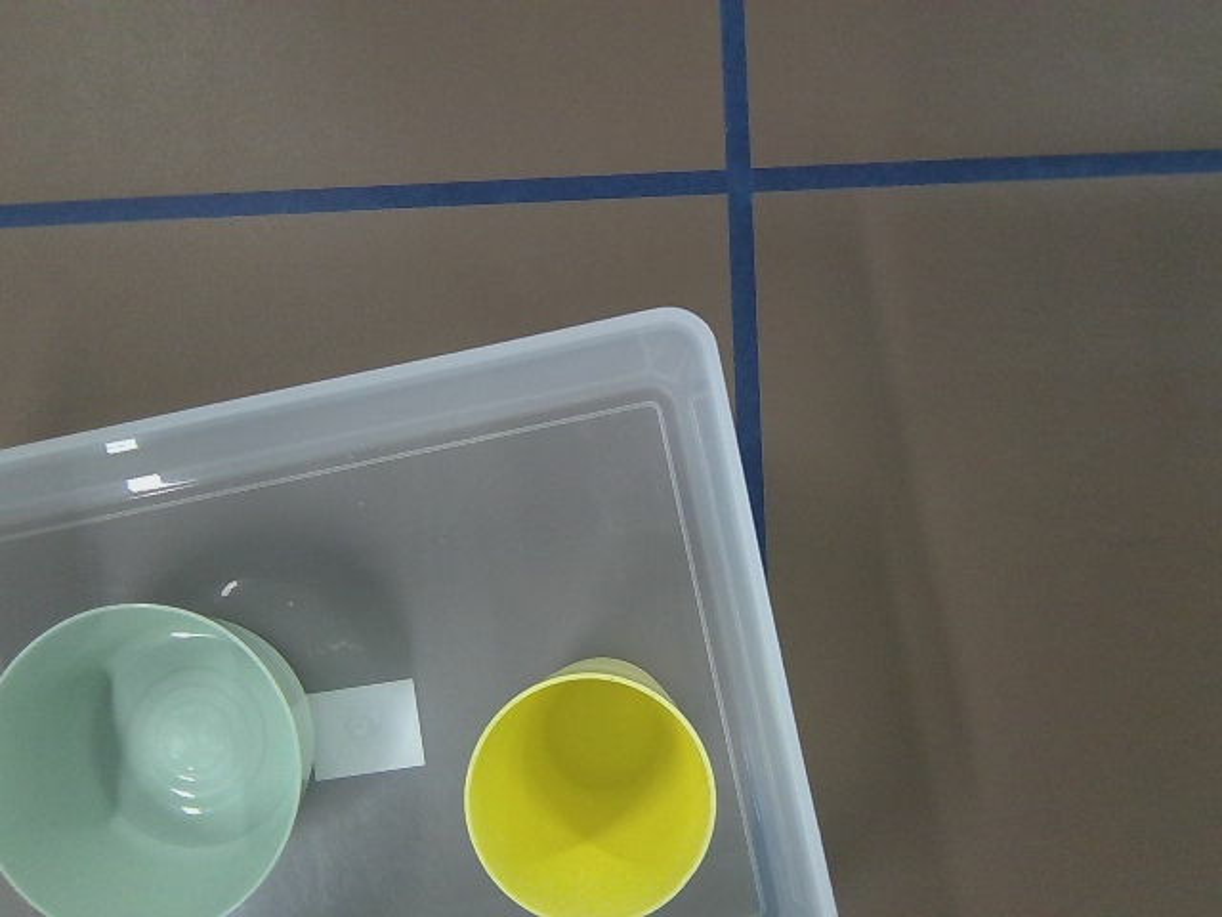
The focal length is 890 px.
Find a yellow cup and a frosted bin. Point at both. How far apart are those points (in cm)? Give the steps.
Yellow cup: pixel (594, 791), depth: about 34.3 cm
Frosted bin: pixel (480, 554), depth: about 35.8 cm
Difference across the image: about 10.1 cm
Depth difference = 35.8 - 34.3 = 1.5 cm
Total distance = sqrt(difference across the image^2 + depth difference^2) = sqrt(10.1^2 + 1.5^2) = 10.2 cm
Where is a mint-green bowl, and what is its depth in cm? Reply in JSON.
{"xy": [142, 755], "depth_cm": 35.0}
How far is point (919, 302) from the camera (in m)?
0.358
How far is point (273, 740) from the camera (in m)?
0.350
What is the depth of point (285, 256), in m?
0.365
